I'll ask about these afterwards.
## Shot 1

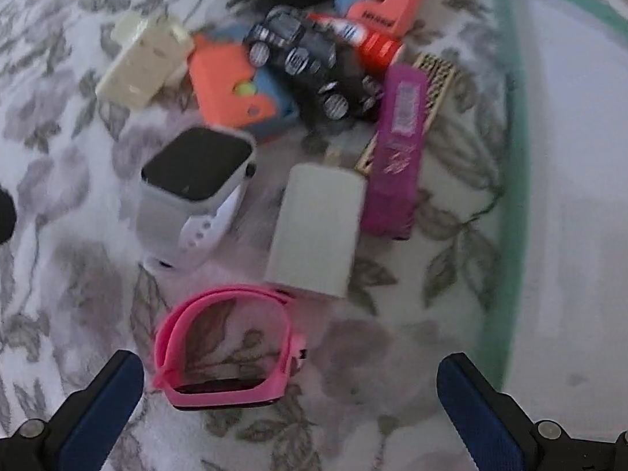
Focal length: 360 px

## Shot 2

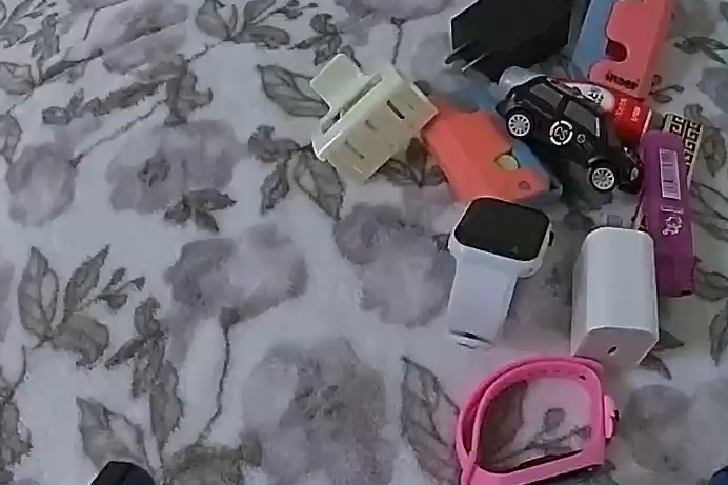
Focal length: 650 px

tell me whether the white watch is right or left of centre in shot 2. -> Right
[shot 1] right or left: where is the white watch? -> Left
